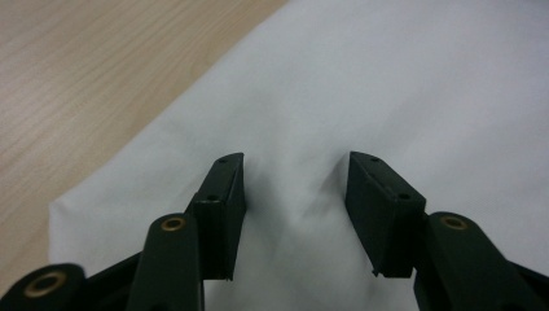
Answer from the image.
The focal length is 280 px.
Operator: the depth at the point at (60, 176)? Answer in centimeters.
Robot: 12.1
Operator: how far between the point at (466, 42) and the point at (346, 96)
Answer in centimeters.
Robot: 8.5
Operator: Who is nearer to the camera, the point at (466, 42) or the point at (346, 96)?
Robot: point at (346, 96)
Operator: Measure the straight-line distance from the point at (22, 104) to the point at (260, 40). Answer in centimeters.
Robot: 12.6
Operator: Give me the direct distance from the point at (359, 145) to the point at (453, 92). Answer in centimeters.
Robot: 5.3
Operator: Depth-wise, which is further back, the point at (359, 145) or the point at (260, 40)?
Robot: point at (260, 40)
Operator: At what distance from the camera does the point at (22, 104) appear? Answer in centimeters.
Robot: 14.0
